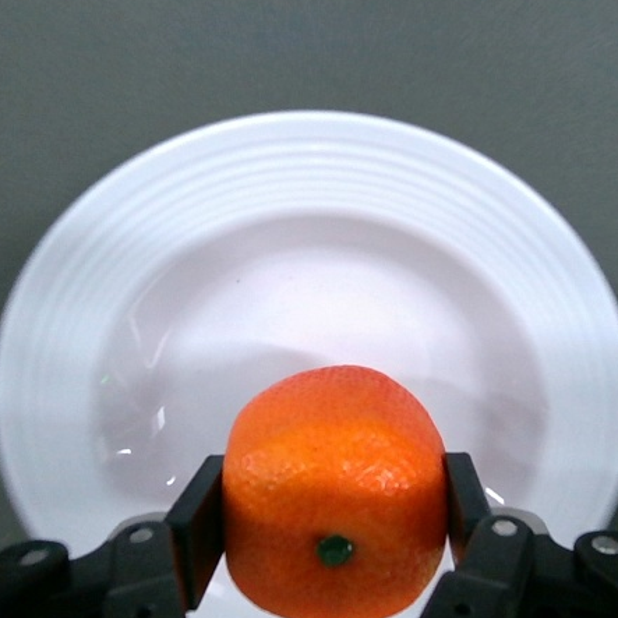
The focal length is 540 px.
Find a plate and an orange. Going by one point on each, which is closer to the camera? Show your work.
Plate: pixel (262, 249), depth ≈ 18.8 cm
Orange: pixel (334, 483), depth ≈ 12.8 cm
Comparison: 12.8 < 18.8
Closer to the camera: orange
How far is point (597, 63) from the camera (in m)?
0.187
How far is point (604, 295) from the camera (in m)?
0.189
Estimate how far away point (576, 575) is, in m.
0.103
